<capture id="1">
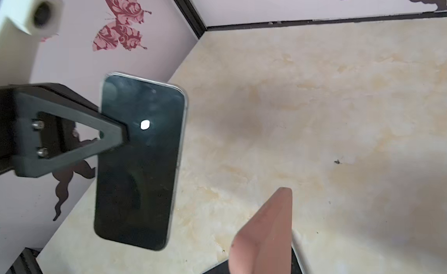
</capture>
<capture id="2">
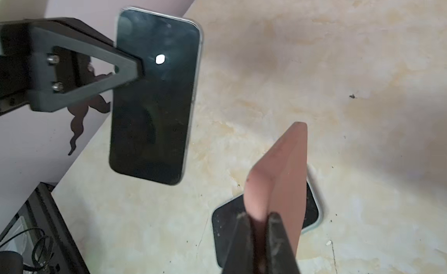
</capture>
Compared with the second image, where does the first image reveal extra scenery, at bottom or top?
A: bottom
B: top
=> B
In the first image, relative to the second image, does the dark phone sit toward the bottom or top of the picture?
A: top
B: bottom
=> B
